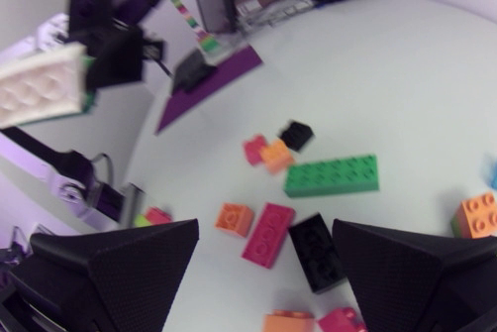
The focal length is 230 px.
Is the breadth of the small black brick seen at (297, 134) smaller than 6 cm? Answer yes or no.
yes
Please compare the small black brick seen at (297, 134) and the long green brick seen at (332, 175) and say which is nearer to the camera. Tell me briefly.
That's the long green brick.
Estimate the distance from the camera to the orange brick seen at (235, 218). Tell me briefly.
Its depth is about 23.4 cm.
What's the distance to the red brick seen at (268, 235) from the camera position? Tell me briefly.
Approximately 21.0 cm.
